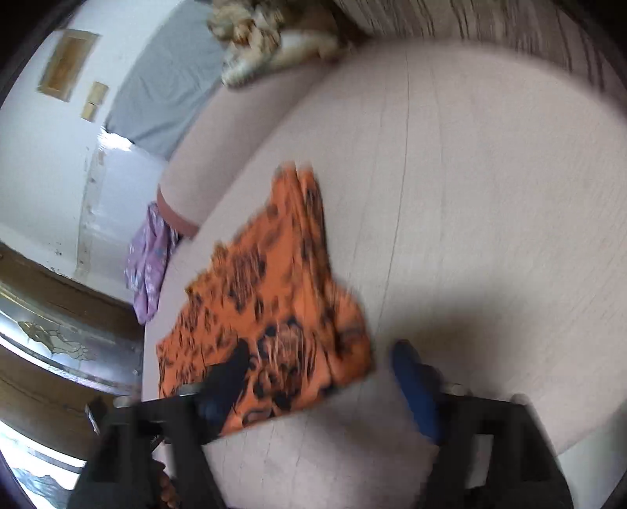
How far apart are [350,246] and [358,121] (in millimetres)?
182

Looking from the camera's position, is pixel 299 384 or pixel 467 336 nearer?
pixel 467 336

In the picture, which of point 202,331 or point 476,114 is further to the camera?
point 202,331

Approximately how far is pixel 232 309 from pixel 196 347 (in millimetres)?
117

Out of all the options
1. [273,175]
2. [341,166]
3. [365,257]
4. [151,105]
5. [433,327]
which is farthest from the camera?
[151,105]

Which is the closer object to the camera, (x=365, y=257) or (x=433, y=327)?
(x=433, y=327)

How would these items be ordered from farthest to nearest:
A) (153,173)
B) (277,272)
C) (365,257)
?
(153,173) > (277,272) > (365,257)

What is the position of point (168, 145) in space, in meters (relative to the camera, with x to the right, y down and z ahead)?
(-0.522, -0.456, 0.640)

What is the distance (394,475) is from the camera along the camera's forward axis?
99 mm

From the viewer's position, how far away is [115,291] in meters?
1.15

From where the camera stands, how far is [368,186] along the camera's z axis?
0.20 meters

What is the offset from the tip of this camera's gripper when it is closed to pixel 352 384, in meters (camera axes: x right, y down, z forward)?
(0.022, 0.036, 0.019)

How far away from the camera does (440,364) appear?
11.3 centimetres

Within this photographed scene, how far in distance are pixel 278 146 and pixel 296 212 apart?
1.051 ft

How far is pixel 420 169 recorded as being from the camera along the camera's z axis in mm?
166

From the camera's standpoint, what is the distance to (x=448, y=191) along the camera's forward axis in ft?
0.47

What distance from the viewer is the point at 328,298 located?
0.16 metres

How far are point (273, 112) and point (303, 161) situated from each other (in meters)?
0.34

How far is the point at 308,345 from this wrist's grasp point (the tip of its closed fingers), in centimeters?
2.6

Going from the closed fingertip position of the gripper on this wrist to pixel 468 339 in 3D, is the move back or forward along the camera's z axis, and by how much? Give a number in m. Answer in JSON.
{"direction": "back", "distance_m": 0.023}

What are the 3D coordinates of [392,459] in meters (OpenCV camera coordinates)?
(0.044, 0.107, 0.106)

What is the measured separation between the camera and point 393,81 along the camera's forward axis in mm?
238

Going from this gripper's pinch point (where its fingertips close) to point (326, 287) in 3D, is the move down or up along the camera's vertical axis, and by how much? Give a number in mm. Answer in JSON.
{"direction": "up", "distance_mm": 28}

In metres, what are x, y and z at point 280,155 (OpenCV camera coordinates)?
(-0.068, -0.222, 0.406)

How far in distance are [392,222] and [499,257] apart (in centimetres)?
8.5

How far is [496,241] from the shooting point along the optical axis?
0.11 metres
